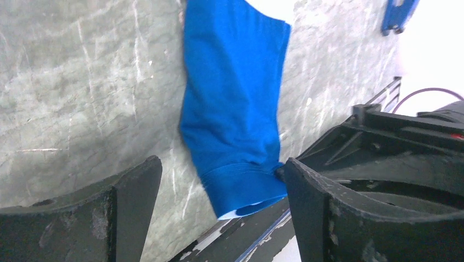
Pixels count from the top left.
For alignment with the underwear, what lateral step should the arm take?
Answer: 0.9 cm right
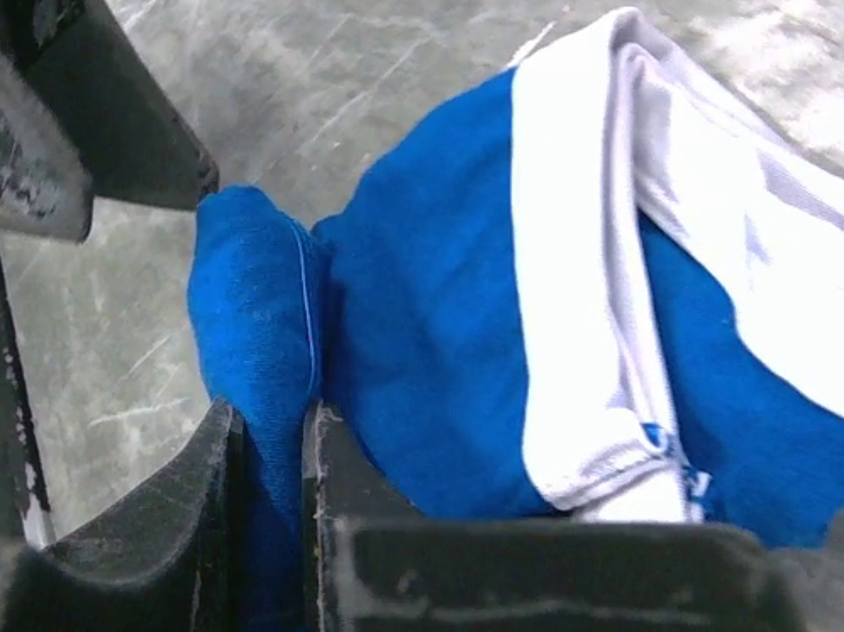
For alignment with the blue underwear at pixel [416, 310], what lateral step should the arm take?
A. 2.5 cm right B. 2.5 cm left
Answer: A
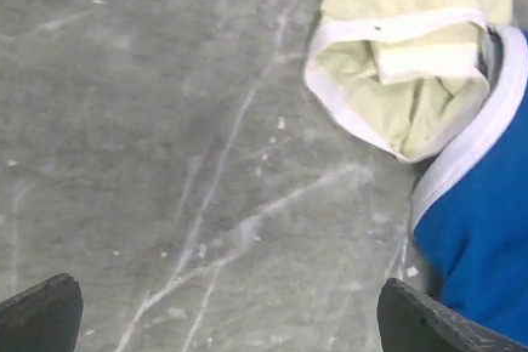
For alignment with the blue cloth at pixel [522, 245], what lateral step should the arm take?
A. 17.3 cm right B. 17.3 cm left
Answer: A
